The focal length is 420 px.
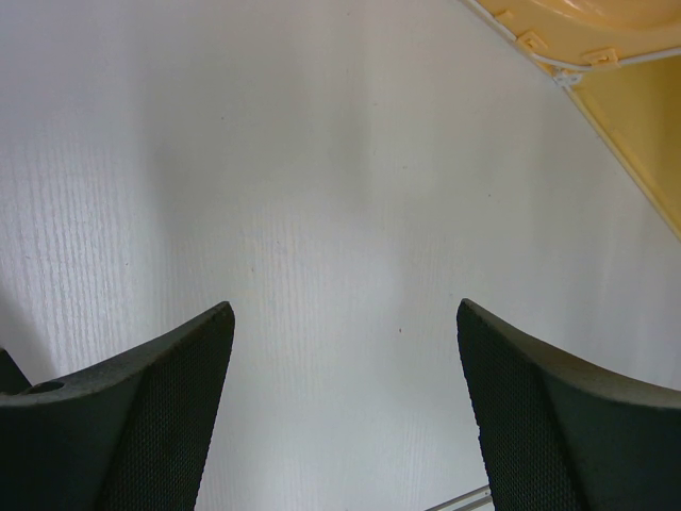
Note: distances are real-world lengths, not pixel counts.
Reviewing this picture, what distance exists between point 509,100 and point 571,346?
286 millimetres

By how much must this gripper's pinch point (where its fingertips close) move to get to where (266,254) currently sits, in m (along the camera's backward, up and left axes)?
(-0.147, 0.020, 0.055)

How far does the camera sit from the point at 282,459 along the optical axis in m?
0.34

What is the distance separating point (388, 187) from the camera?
0.33 m

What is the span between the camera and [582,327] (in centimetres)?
47.1

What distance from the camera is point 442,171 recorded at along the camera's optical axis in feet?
1.13

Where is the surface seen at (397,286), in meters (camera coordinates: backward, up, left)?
(-0.350, -0.025, -0.043)

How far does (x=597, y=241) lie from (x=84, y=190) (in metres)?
0.47

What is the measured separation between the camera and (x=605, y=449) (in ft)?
0.21

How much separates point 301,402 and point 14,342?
0.20 meters

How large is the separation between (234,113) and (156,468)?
0.23 meters

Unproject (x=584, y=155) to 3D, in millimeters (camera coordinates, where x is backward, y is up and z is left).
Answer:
(-412, 101, -237)

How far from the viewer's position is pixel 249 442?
0.32m

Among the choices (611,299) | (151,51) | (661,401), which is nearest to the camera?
(661,401)

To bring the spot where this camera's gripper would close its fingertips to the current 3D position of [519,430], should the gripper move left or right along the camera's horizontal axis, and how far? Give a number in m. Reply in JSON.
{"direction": "right", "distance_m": 0.041}

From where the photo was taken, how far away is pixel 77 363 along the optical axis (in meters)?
0.26

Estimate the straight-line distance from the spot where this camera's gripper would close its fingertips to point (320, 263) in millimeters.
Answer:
168

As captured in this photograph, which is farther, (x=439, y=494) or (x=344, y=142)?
(x=439, y=494)

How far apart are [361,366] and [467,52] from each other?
270 millimetres

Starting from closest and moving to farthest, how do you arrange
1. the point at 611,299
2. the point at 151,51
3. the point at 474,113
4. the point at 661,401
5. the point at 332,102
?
the point at 661,401
the point at 151,51
the point at 332,102
the point at 474,113
the point at 611,299

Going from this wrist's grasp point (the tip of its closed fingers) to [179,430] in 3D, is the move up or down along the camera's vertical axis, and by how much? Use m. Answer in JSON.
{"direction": "down", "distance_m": 0.024}

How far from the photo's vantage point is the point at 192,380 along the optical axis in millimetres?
110

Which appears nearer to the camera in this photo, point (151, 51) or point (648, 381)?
point (151, 51)

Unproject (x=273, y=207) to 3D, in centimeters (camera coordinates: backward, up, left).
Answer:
(-29.1, 3.5, 5.1)

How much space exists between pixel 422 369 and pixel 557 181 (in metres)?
0.22

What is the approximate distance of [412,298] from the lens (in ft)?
1.18
